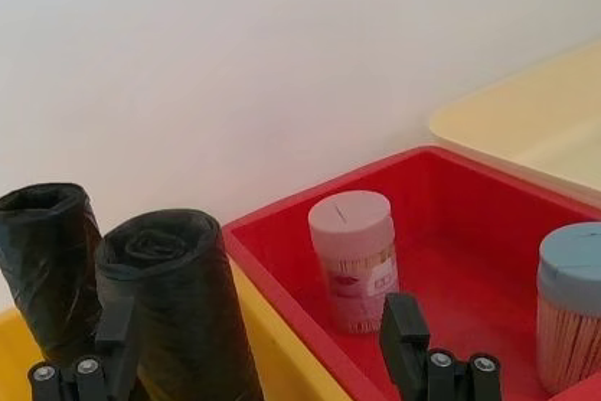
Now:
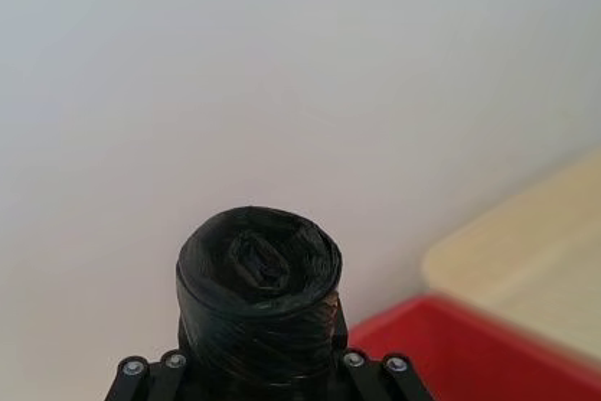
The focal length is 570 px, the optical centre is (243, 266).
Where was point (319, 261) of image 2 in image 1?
moved
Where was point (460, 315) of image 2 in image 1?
[458, 159]
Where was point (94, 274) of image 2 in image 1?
[95, 95]
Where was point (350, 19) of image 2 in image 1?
out of view
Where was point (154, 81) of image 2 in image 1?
out of view
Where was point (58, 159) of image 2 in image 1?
out of view
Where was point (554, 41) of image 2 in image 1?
out of view
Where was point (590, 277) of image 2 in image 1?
out of view
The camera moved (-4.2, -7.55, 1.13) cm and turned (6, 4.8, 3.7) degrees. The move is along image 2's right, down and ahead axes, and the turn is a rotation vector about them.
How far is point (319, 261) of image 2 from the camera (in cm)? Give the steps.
In image 1: it moved, so can't triangulate
Depth ~ 14.9 cm
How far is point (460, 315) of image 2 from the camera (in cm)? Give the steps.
In image 1: (458, 159)
Lens distortion: small
With the camera's turn undone = (458, 159) rotated by (-6, -4.8, -3.7) degrees = (397, 210)
Shift in y = 210 - 315 = -105 px
Pixels from centre = 210 - 266 = -56 px
Depth = (focal length * move down - pixels from centre * move ahead) / shift = (570 * (-7.55) - (-56) * 1.13) / (-105) = (-4303.5 - (-63.28)) / (-105) = -4240.22 / (-105) = 40.4 cm
